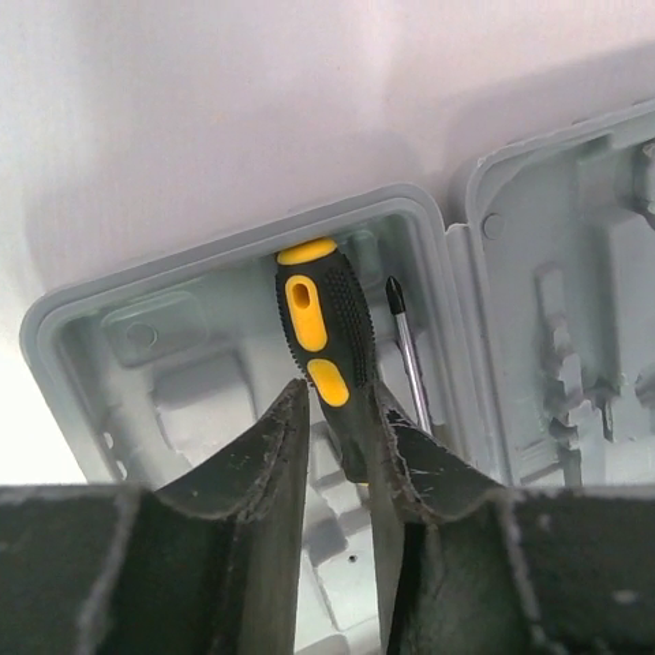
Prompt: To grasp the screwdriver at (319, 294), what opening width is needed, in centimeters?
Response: 2 cm

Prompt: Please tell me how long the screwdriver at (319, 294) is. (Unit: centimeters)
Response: 6 cm

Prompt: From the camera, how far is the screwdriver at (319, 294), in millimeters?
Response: 149 mm

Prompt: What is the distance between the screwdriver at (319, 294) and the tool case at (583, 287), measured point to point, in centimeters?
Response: 10 cm

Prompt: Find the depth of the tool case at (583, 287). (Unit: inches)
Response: 8 in

